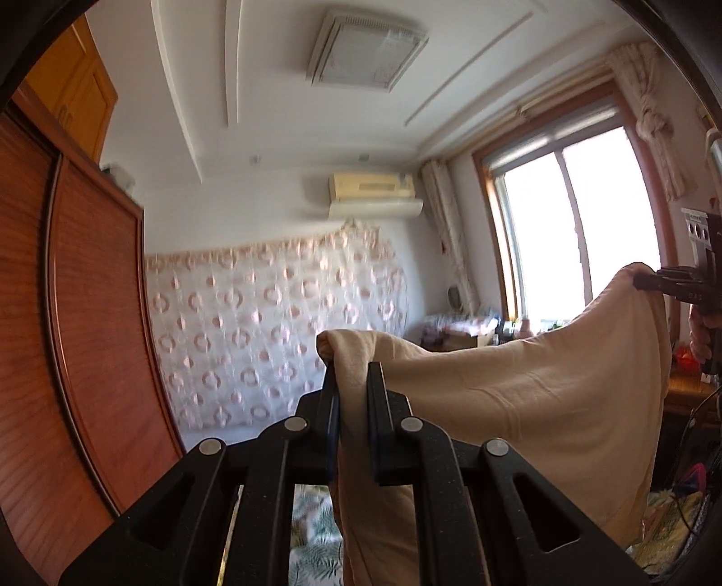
The patterned curtain at (280, 333) lies at roughly 217 cm from the camera.
The camera is separated from the surface at (269, 356) by 214 cm.
Seen from the camera, the surface at (308, 198) lies at a depth of 229 cm.
From the viewpoint of this photo, the surface at (175, 297) is 187 cm away.
In camera coordinates, the surface at (156, 224) has a depth of 183 cm.
